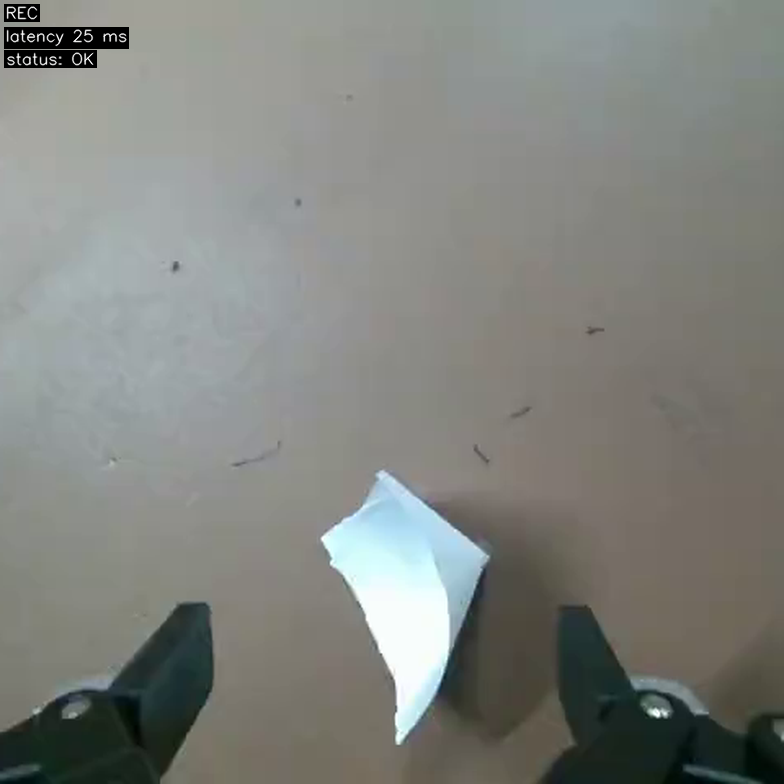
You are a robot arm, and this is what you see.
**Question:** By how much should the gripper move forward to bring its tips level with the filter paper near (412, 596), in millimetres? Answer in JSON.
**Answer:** {"answer_mm": 29}

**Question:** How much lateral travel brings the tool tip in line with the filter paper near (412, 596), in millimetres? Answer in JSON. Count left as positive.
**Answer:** {"left_mm": -5}

